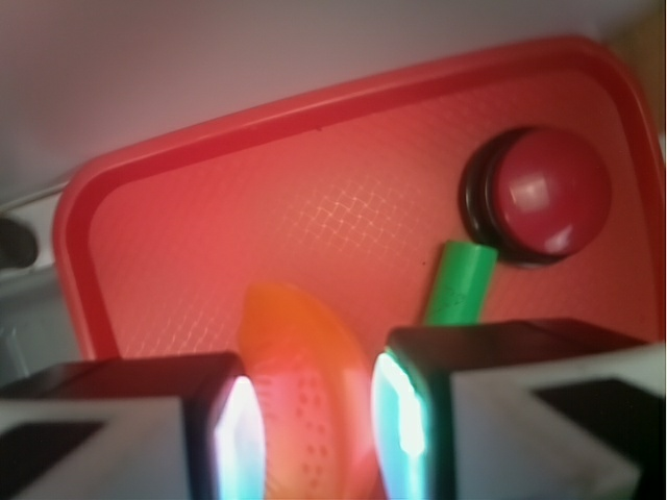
Relative to the camera, the surface at (446, 189) sits at a depth of 22 centimeters.
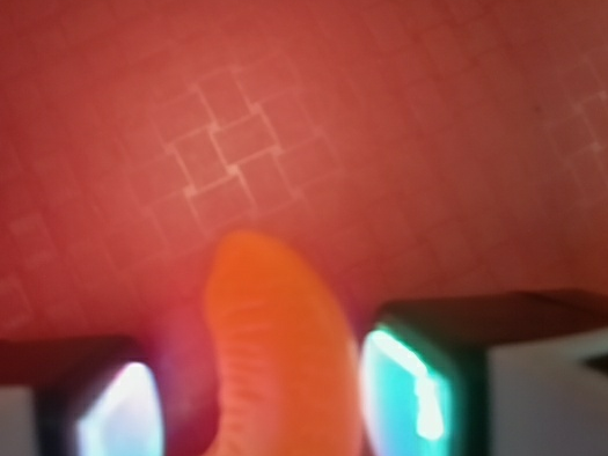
Relative to the camera, the surface at (228, 112) sits at a depth of 7 centimeters.
